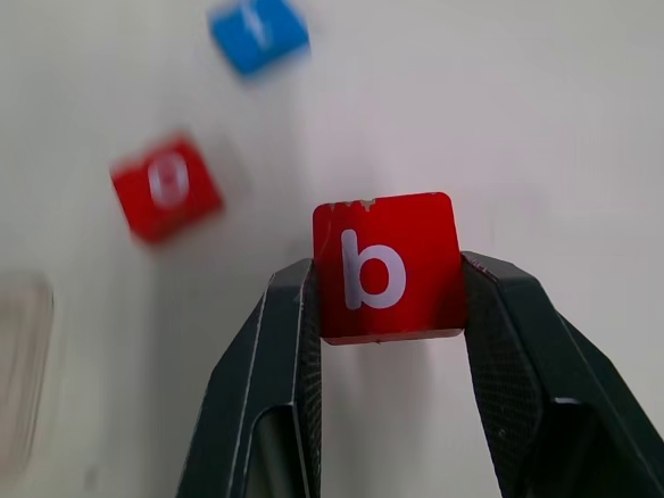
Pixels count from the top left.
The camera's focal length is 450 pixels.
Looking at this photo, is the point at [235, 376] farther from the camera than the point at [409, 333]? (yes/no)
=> no
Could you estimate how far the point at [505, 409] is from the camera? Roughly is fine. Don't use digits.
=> seven centimetres
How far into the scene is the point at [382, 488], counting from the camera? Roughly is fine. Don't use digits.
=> ten centimetres
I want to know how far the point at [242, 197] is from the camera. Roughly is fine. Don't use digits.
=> fifteen centimetres
